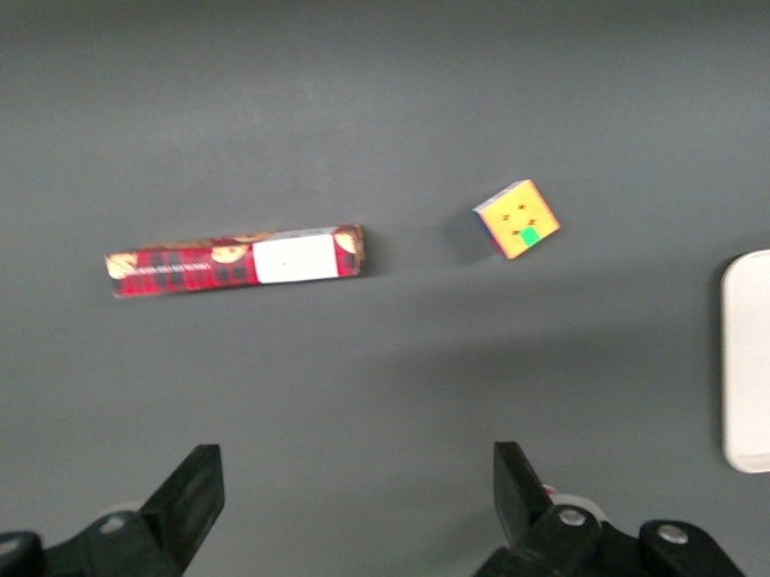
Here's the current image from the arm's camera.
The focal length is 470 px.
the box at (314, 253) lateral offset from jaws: Left 53 mm.
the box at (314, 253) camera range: 423 mm.
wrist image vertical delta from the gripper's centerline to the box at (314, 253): Up 46 mm.
